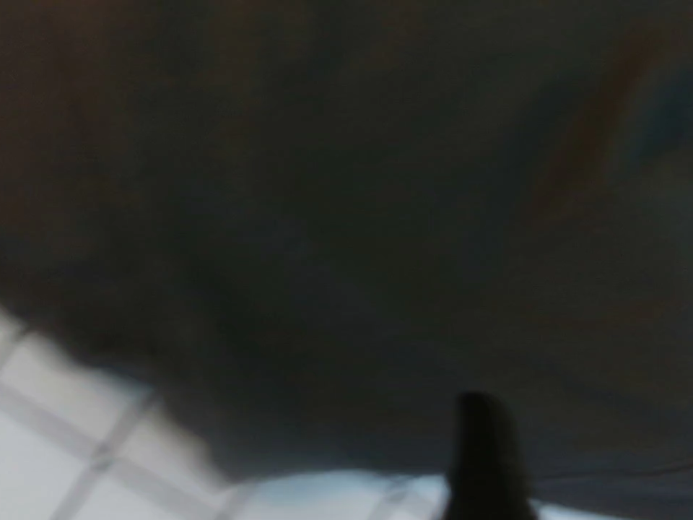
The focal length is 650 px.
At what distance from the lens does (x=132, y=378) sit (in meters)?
0.228

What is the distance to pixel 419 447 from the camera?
233 millimetres

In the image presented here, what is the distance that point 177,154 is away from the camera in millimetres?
228

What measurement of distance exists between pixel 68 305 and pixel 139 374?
33 millimetres

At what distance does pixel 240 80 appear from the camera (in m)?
0.229

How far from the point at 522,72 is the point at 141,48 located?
13.2 centimetres

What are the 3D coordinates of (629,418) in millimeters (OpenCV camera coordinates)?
(105, 59, 237)

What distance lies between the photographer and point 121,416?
230 millimetres

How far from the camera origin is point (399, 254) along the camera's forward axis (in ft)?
0.760

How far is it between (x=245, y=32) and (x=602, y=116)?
5.10 inches

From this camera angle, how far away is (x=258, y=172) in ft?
0.753

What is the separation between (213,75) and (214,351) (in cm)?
9.4

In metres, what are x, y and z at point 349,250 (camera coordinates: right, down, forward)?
(0.001, -0.003, 0.231)

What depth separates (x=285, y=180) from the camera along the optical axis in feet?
0.755

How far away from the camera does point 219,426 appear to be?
22.9 cm

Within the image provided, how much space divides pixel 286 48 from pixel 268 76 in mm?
12

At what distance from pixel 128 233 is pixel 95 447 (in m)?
0.074

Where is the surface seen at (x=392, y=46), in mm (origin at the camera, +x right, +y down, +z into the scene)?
(16, -75, 230)
